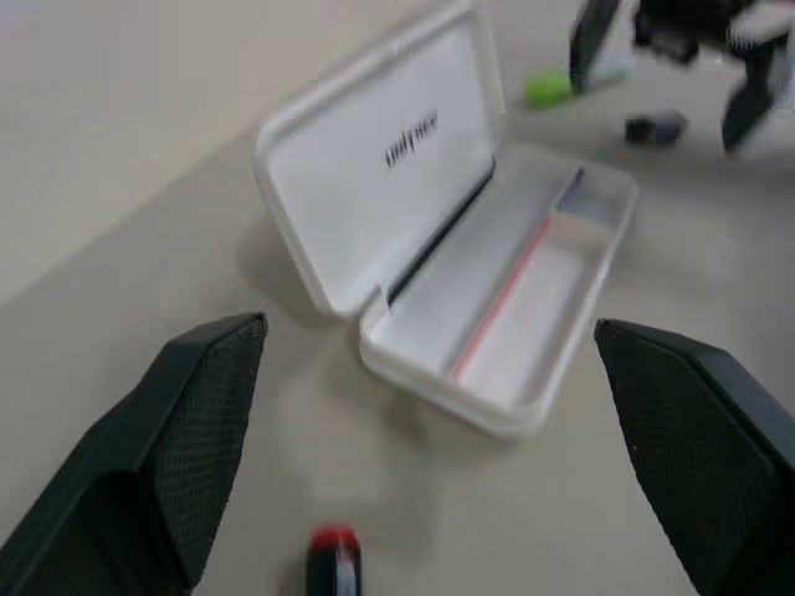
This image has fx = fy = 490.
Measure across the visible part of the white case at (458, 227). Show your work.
Real size ≈ 16.0 cm
Opposite edges: (323, 80), (573, 353)
Size in pixels = √((573 − 323)² + (353 − 80)²) = 370 px
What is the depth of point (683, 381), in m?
0.07
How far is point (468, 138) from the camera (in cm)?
29.3
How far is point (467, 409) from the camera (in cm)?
20.3
